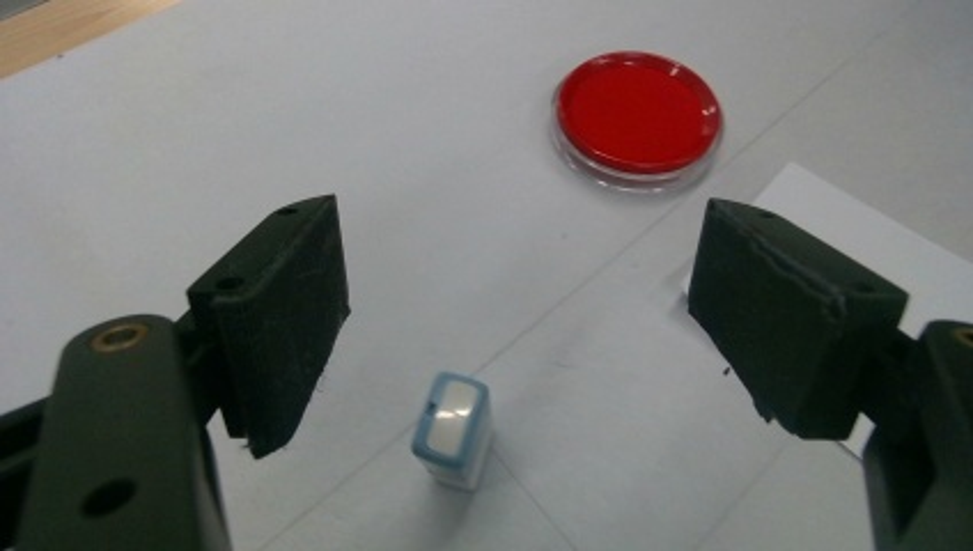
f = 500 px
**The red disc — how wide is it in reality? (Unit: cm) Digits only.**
7.5

